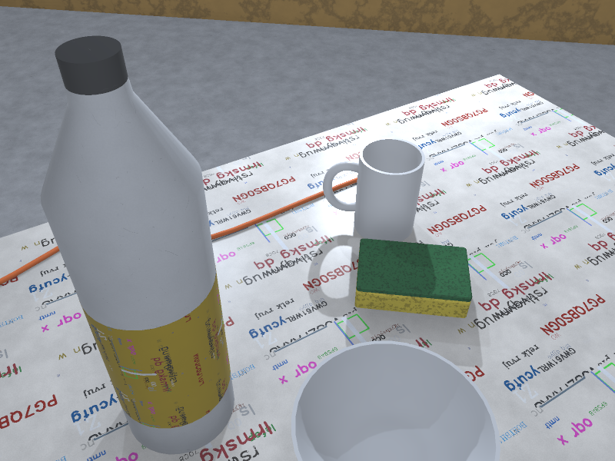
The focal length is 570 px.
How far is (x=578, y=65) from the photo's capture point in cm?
249.0

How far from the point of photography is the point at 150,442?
43.6cm

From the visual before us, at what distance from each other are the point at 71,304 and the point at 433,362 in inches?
13.68

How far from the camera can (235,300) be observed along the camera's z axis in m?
0.561

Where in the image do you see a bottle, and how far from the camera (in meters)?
[138, 252], 0.300 meters

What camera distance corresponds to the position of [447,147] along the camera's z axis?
2.502 feet

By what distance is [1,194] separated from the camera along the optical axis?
1793mm

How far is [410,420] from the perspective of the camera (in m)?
0.462

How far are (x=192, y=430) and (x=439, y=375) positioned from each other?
0.650 feet

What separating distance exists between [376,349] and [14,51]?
2.650 meters

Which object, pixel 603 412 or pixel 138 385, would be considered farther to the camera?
pixel 603 412

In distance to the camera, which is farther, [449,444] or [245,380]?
[245,380]

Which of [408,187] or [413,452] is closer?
[413,452]

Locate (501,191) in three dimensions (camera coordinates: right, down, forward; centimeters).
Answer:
(23.6, -4.7, 69.3)

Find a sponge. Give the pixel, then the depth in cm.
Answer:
(413,278), 54.3 cm

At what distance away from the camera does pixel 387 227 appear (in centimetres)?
60.6

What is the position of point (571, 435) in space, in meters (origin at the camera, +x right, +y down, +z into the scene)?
(0.213, 0.165, 0.458)

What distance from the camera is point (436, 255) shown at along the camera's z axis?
1.858 feet

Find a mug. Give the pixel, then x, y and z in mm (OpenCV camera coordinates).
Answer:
(381, 190), at (75, -40, 576)

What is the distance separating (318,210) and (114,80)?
0.411 m
